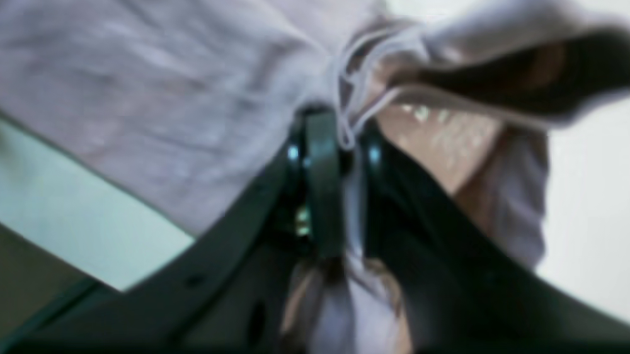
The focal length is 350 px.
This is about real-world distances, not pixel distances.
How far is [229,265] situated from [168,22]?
0.166 m

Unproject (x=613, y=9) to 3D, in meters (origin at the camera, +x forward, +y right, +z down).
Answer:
(0.196, 0.190, -0.106)

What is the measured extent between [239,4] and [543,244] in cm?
24.3

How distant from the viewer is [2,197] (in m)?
0.218

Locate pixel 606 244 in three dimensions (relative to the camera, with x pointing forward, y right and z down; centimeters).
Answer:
(22.9, 20.8, 4.8)

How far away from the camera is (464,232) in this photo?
67 mm

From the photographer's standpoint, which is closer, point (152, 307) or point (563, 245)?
point (152, 307)

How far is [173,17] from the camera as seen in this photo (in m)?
0.183

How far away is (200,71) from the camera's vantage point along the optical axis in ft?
0.615

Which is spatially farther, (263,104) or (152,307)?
(263,104)

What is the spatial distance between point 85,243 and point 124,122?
0.078 meters

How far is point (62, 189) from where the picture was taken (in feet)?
0.708

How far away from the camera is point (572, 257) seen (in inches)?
9.07

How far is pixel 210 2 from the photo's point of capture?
0.177 m

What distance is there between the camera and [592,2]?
195 mm

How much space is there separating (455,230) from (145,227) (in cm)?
20.1

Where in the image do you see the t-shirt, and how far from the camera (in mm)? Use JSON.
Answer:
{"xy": [150, 73], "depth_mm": 197}
